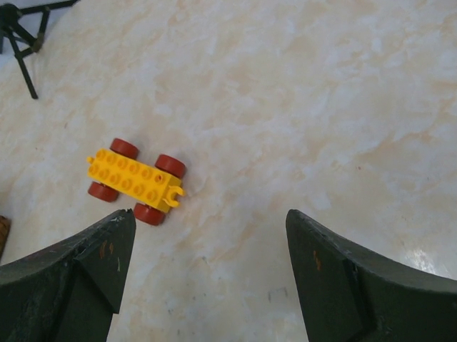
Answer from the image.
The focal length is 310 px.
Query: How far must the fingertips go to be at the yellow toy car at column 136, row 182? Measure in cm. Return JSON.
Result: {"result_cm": 14.6}
